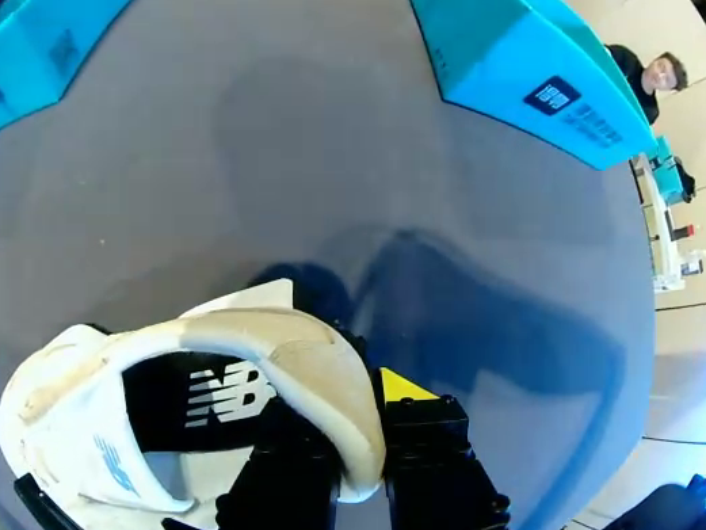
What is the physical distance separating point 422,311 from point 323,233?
0.295 ft

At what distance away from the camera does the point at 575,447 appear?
243mm

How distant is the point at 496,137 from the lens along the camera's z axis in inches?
10.24

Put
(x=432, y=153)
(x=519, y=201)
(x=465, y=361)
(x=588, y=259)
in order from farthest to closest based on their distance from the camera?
(x=588, y=259) → (x=519, y=201) → (x=432, y=153) → (x=465, y=361)

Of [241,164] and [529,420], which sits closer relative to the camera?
[241,164]

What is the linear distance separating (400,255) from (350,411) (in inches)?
5.65

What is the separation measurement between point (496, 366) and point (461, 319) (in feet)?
0.200

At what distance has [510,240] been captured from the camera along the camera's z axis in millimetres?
240

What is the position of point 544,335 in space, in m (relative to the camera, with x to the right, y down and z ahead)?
(0.196, 0.073, 0.239)

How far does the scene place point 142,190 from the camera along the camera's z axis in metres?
0.157

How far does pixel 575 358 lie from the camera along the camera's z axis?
0.253 m

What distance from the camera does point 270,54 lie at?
20.0 cm

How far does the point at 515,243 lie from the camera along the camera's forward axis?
24.2 cm

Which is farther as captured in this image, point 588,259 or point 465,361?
point 588,259

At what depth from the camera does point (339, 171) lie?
0.201m

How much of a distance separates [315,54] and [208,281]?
219 mm

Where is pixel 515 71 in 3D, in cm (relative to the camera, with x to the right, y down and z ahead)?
(14.7, -17.9, 18.5)
